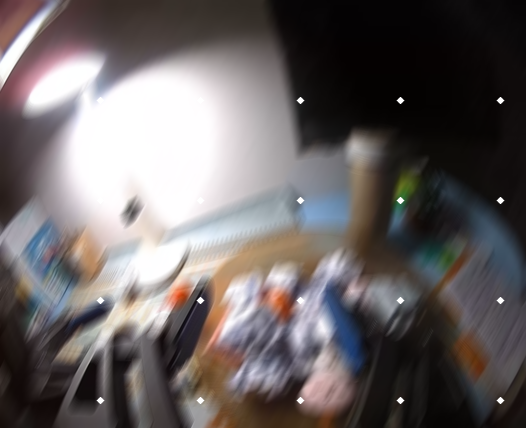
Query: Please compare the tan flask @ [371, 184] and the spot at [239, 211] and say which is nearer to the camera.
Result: the tan flask @ [371, 184]
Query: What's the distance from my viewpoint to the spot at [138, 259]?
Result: 16.3in
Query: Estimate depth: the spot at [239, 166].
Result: 16.5in
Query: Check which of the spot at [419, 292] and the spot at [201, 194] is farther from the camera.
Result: the spot at [201, 194]
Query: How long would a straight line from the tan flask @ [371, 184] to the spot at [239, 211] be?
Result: 12.5in
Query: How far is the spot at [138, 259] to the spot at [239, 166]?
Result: 12.8in
